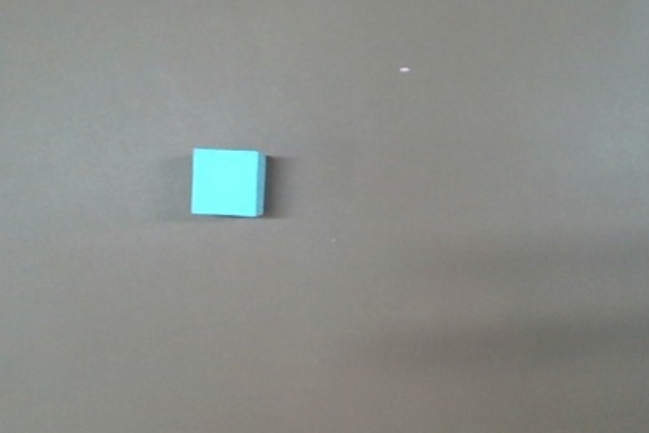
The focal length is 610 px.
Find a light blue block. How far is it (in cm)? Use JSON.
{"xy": [228, 178], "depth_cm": 54.8}
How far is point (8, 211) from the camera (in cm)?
61.5
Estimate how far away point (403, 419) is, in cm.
63.9
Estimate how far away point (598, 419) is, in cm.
63.7
